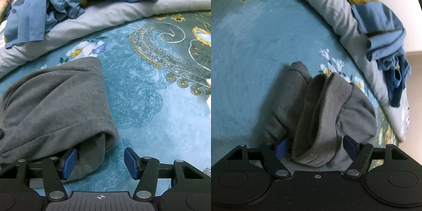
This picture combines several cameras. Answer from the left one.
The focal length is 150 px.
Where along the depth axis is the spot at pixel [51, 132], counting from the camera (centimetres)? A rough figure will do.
roughly 16cm
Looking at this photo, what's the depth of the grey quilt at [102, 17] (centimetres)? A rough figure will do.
roughly 34cm
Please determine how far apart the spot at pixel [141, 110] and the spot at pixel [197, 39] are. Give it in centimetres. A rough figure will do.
roughly 25cm
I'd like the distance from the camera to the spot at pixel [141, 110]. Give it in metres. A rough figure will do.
roughly 0.25m
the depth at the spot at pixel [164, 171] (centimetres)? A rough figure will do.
roughly 8cm
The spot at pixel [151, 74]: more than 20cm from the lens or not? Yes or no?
yes
